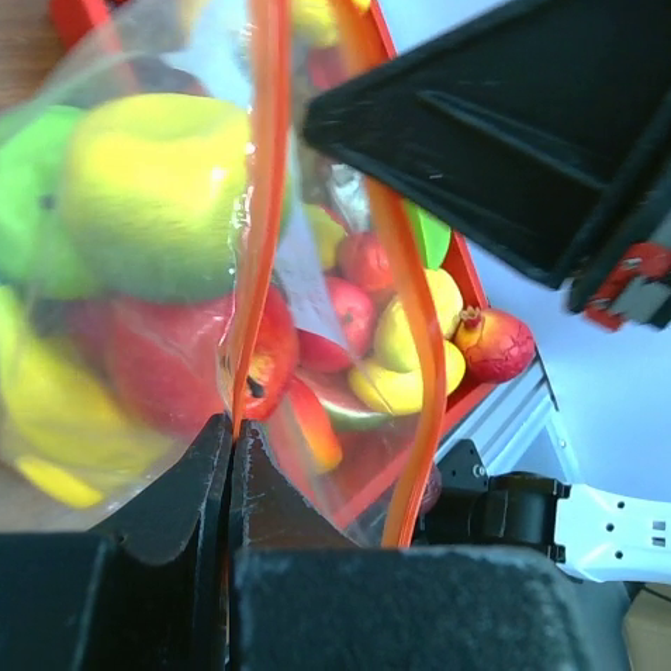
Side to side, the width of the red fruit at (497,343) is about 65 millimetres.
The red fruit at (497,343) lies at roughly 468 millimetres from the camera.
